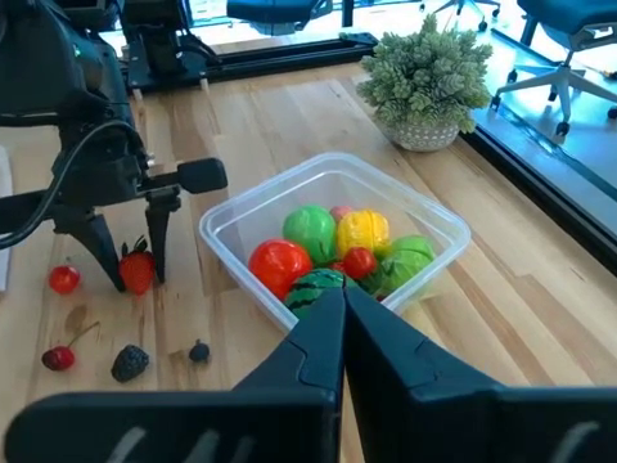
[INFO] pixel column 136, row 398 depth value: 1.4 inches
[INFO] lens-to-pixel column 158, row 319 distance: 14.0 inches
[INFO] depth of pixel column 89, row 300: 14.6 inches
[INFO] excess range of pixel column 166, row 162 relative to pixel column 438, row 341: 7.6 inches
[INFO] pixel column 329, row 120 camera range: 23.9 inches
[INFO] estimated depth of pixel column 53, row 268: 15.7 inches
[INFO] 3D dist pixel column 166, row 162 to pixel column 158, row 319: 9.6 inches
